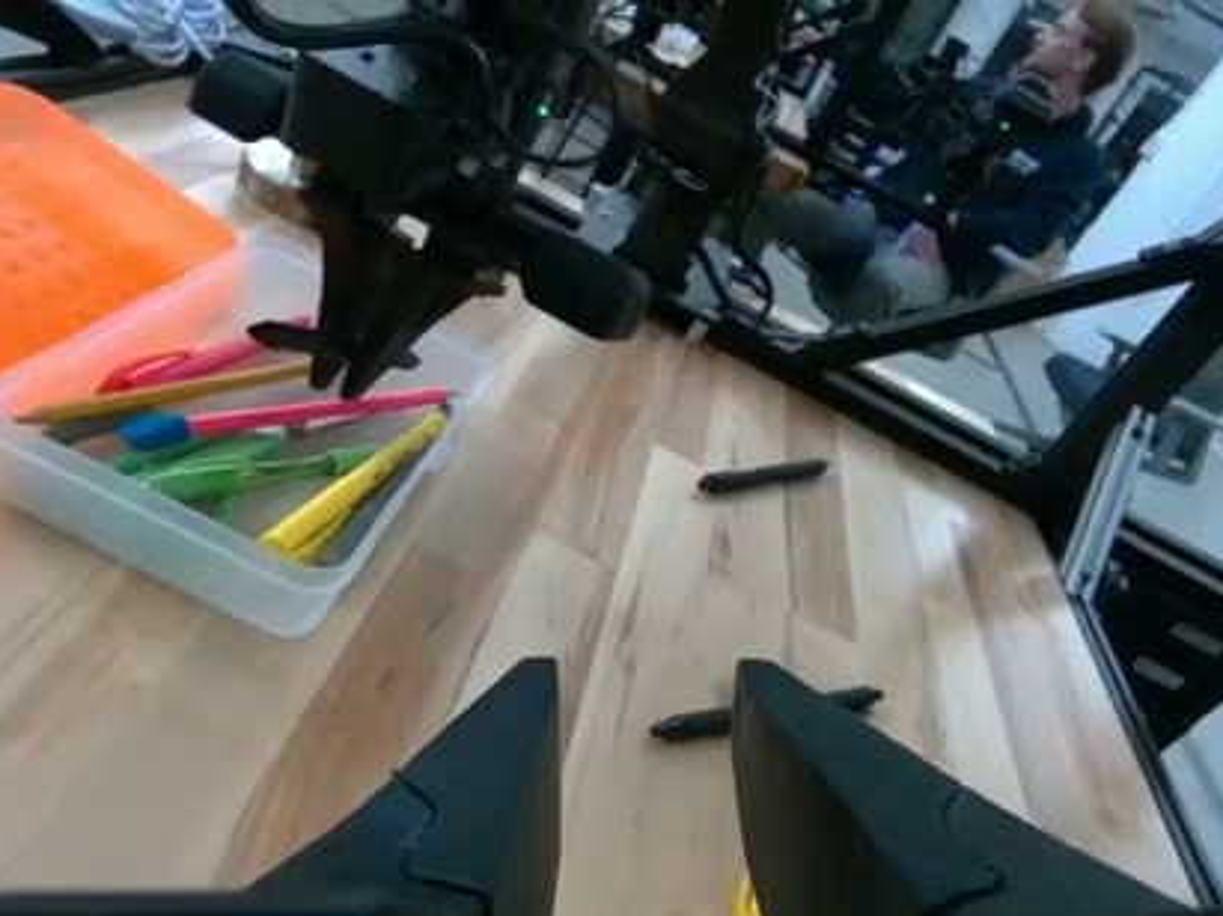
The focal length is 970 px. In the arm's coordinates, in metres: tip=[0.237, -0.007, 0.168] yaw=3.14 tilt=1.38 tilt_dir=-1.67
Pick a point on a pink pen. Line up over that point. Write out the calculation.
Pink pen: at (159, 429)
Going straight down, the gripper lands: below the image
Gap right in the image ≈ -0.113 m
Gap up in the image ≈ 0.234 m
Image right, in the arm's axes = (cos(yaw), sin(yaw)) = (cos(3.14), sin(3.14)) = (-1.000, 0.002)
Image up, in the arm's axes = (-sin(yaw), cos(yaw)) = (-0.002, -1.000)
Move = gap right · image right + gap up · image up = -0.113 · (-1.000, 0.002) + 0.234 · (-0.002, -1.000) = (0.113, -0.234) m
New position = tip + move = (0.237, -0.007) + (0.113, -0.234) = (0.350, -0.241) m
Length of the move = √(0.113² + (-0.234)²) = 0.260 m
Lined up already (within 0.02 m)? 0.260 ≥ 0.02, so no
